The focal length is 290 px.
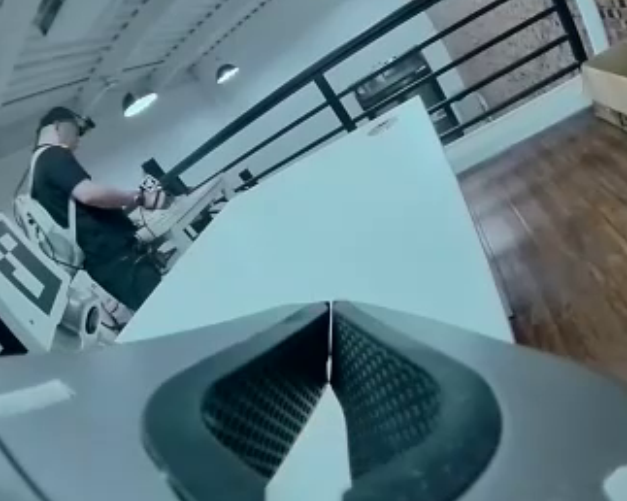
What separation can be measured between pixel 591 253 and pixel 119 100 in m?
5.821

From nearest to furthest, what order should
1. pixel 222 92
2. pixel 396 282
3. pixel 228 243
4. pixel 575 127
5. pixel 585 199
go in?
pixel 396 282 < pixel 228 243 < pixel 585 199 < pixel 575 127 < pixel 222 92

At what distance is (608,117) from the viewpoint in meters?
0.878

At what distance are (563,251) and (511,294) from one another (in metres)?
0.230

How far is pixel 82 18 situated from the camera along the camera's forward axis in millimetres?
1632

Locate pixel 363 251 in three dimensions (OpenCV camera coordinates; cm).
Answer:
(4.7, 0.2, 28.1)

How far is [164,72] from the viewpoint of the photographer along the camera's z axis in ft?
14.213

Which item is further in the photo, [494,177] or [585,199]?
[494,177]

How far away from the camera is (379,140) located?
1.539 ft

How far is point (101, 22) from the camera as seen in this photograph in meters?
1.940

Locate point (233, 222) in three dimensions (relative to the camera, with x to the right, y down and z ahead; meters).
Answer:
(-0.176, -0.058, 0.652)

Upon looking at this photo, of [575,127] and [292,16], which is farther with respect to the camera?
[292,16]

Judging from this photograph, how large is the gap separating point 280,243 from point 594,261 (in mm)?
950

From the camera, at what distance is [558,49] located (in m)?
1.264

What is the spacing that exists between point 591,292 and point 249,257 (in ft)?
3.024

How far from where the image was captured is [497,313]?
0.149 m

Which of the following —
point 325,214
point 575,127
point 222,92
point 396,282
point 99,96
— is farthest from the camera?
point 222,92

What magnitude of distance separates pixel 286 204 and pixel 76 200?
1.216m

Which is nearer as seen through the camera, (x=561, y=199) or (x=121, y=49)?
(x=561, y=199)

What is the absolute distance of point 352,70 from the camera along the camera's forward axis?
4.569 meters

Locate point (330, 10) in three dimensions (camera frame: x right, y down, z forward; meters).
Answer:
(0.247, -4.192, 4.065)

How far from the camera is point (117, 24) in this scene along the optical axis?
2.458 metres

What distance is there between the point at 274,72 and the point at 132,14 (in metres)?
2.915
